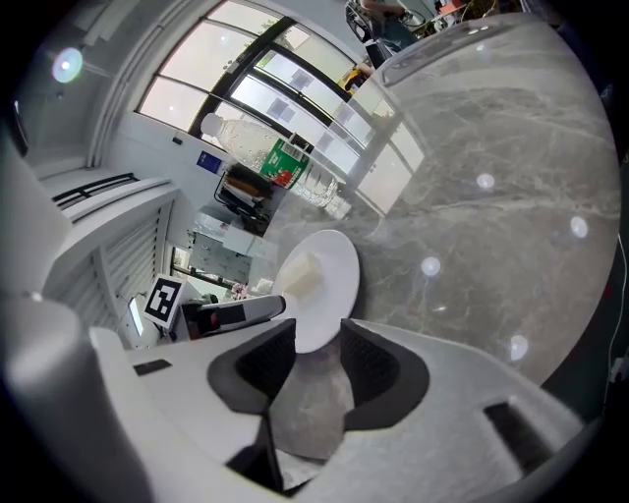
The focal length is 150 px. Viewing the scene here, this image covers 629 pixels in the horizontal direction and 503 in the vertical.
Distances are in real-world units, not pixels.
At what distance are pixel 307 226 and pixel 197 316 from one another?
23.1cm

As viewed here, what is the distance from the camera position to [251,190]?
2378mm

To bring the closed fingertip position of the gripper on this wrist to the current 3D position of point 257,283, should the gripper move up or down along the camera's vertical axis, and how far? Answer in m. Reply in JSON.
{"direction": "down", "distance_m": 0.062}

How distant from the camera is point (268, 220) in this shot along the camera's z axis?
9.577ft

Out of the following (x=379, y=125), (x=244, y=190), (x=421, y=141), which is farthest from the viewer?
(x=244, y=190)

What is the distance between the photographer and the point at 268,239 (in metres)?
0.522

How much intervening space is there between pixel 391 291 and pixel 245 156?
23.5 centimetres

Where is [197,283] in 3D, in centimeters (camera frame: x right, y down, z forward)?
(-354.6, 108.7, 367.5)

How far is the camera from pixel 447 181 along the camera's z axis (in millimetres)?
94

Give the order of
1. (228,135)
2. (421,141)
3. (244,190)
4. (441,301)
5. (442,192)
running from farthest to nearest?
1. (244,190)
2. (228,135)
3. (421,141)
4. (442,192)
5. (441,301)

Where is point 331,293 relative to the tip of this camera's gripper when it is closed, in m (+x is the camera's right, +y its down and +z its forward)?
(0.024, -0.003, 0.050)

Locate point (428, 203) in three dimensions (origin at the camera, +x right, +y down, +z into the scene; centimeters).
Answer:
(9.6, -3.7, 10.5)

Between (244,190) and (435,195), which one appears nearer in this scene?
(435,195)

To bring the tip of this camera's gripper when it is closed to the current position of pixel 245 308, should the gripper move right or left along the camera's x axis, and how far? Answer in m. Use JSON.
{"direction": "left", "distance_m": 0.086}

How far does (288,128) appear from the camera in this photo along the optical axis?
2.696 metres

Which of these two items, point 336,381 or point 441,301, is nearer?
point 441,301

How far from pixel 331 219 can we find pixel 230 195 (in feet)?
9.274

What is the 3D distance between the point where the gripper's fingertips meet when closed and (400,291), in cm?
7.5

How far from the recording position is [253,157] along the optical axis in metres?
0.177

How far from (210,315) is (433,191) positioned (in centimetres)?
27.8

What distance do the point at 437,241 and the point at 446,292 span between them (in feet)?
0.123

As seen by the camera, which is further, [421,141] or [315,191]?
[315,191]

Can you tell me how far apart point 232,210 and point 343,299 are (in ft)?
10.393

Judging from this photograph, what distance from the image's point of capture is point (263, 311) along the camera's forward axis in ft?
0.594

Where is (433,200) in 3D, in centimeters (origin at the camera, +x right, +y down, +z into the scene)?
(9.8, -3.9, 10.2)

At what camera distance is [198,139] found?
201.4 centimetres

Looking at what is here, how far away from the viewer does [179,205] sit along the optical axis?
242.3 centimetres
